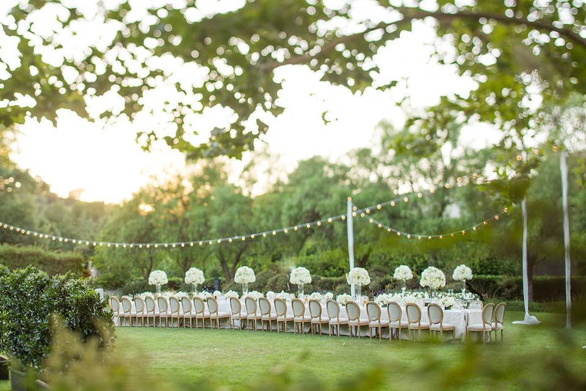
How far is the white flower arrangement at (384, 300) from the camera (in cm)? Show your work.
Opposite edges: (374, 300), (392, 300)
Physical size: about 38.4 cm
Apparent size = 392 - 374 = 18 px
Focal length: about 640 px
Distance = focal length * physical size / apparent size = 640 * 38.4 / 18 = 1365.3 cm
